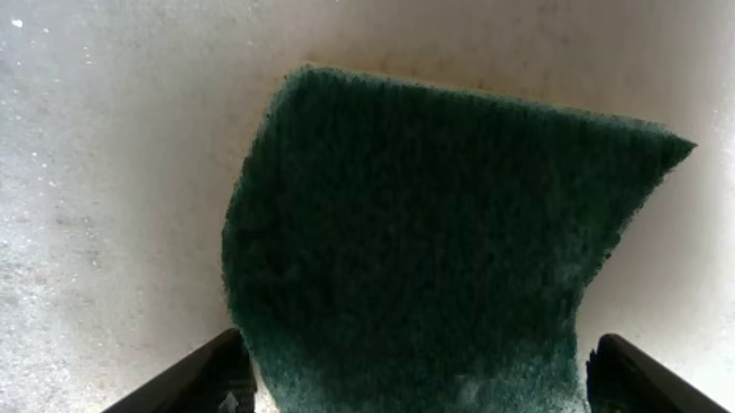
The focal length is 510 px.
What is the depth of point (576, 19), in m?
0.087
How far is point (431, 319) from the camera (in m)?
0.086
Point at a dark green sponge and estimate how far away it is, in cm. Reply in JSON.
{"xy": [434, 259], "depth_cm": 8.3}
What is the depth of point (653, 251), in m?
0.096
